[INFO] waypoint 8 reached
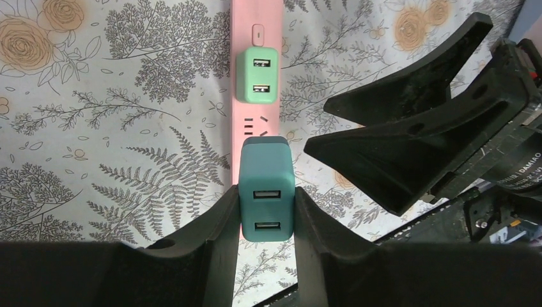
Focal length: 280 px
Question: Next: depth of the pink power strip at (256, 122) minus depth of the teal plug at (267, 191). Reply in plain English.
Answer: Around 126 mm deeper.

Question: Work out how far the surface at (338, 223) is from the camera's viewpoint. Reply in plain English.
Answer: Looks like 93 mm.

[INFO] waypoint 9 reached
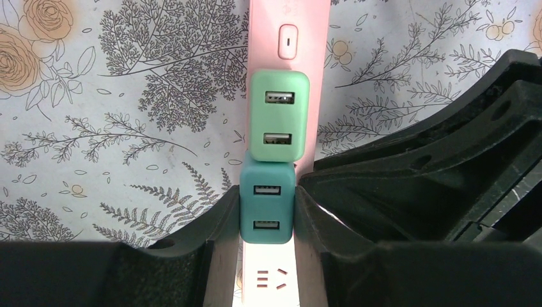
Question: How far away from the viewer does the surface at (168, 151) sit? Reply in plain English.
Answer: 195 mm, roughly.

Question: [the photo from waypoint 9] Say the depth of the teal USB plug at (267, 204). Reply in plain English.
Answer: Roughly 129 mm.

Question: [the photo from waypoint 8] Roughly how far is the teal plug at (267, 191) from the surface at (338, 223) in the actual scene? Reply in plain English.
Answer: My estimate is 41 mm.

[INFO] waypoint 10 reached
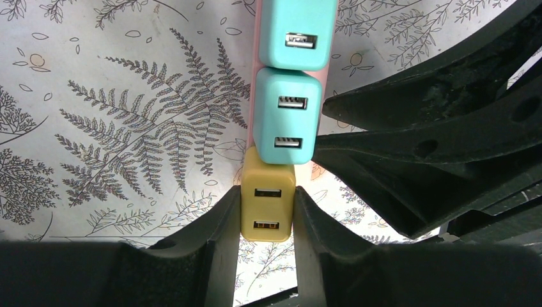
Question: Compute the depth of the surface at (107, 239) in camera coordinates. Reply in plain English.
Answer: Roughly 212 mm.

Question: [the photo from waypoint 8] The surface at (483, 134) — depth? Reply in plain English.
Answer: It's 127 mm away.

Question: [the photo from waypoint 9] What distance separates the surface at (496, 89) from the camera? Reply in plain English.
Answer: Its depth is about 114 mm.

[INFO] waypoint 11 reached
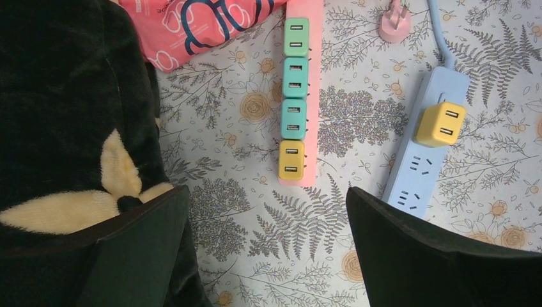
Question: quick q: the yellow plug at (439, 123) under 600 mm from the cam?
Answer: Yes

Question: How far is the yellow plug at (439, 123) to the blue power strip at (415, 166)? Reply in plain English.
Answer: 62 mm

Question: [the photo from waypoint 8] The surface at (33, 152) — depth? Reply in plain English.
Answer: Somewhere near 233 mm.

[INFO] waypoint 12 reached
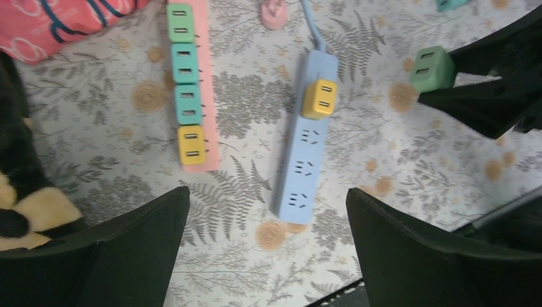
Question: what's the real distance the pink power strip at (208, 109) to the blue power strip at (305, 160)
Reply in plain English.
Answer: 138 mm or so.

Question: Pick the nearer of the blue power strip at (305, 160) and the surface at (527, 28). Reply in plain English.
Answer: The surface at (527, 28) is the nearer one.

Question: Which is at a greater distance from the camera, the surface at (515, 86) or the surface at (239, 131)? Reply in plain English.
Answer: The surface at (239, 131) is further away.

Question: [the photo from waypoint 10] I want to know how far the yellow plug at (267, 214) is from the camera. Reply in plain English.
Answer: About 133 mm from the camera.

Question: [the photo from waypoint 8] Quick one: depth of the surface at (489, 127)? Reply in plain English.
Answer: Around 123 mm.

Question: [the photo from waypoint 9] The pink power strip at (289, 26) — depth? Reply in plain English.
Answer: Its depth is about 146 mm.

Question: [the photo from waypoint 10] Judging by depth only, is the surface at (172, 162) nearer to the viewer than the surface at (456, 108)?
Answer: No

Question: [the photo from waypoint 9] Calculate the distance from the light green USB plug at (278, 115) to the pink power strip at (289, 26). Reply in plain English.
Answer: Approximately 60 mm.

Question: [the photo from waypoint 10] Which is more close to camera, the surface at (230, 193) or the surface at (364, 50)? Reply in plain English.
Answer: The surface at (230, 193) sits closer.

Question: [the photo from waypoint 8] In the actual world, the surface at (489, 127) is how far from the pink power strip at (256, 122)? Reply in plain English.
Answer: It comes to 172 mm.

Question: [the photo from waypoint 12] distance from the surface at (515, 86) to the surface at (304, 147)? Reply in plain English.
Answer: Somewhere around 212 mm.

